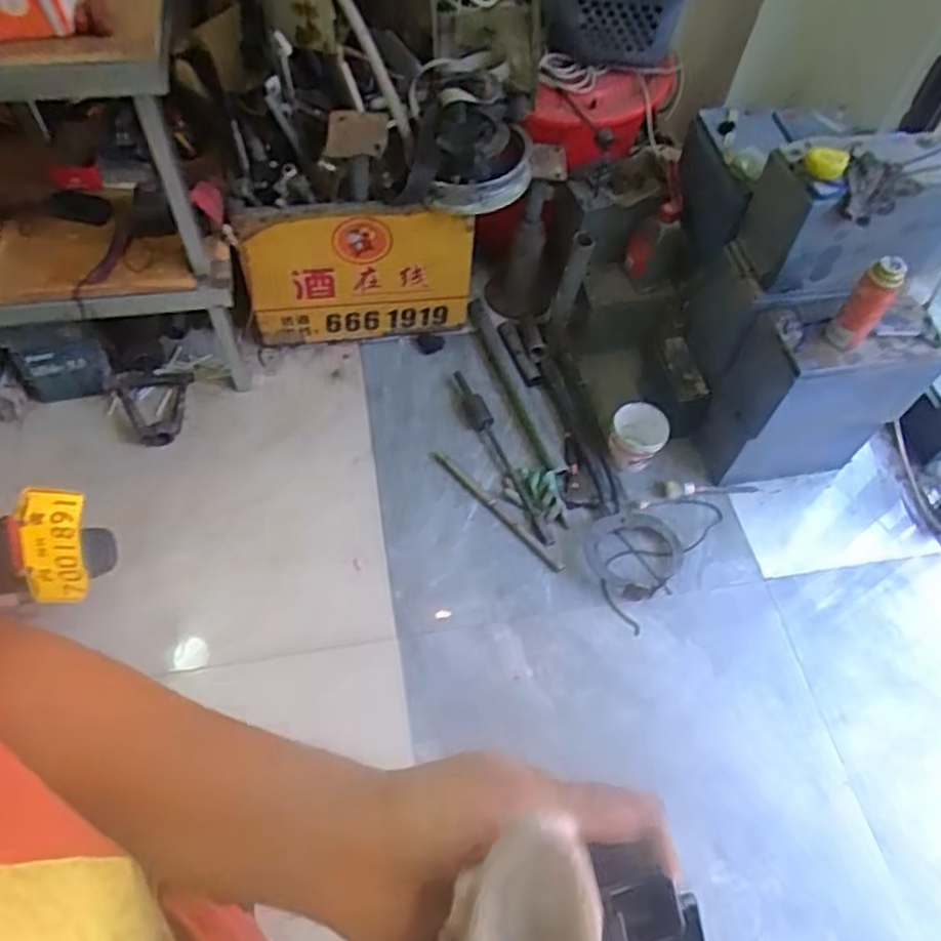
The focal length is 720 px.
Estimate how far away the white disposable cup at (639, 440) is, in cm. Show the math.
Endpoints: (636, 401), (636, 471)
Real span: about 15.8 cm
Apparent span = 471 - 401 = 70 px
Depth = focal length * real span / apparent span = 720 * 15.8 / 70 = 162.5 cm
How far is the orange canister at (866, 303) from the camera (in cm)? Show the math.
Endpoints: (899, 258), (835, 348)
Real span: about 18.6 cm
Apparent span = sqrt((899 - 835)^2 + (348 - 258)^2) = 110 px
Depth = focal length * real span / apparent span = 720 * 18.6 / 110 = 121.7 cm
